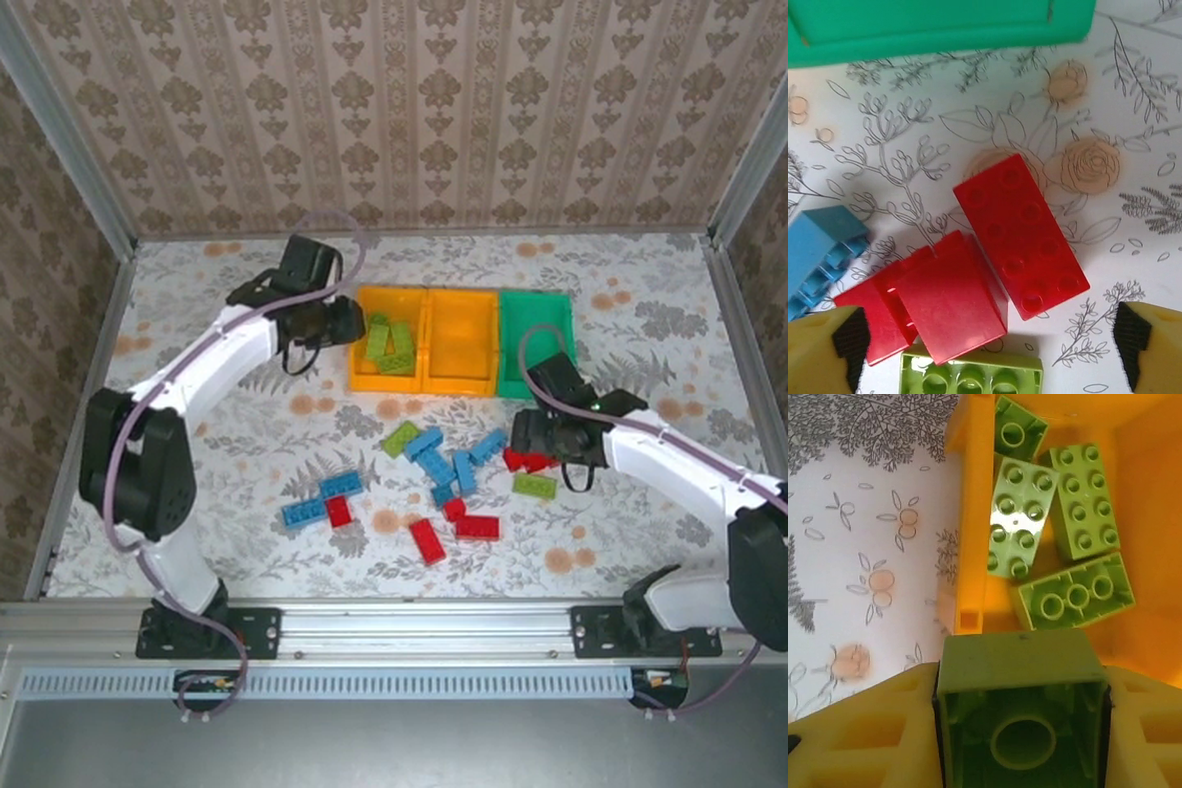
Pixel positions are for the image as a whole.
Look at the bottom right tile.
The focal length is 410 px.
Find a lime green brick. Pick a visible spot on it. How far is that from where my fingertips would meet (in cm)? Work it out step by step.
Where the fingertips would meet: at (1021, 687), depth ≈ 9.4 cm
Lime green brick: at (1023, 689), depth ≈ 7.5 cm
Forward = object depth - fingertip depth = 7.5 - 9.4 = -1.9 cm
Right of the fingertips ≈ 0.0 cm
Down from the fingertips ≈ -0.6 cm
Straight-line distance = √(forward² + right² + down²) = √((-1.9)² + 0.0² + (-0.6)²) = 2.0 cm
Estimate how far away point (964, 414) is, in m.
0.172
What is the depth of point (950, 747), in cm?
7.3
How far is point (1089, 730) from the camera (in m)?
0.078
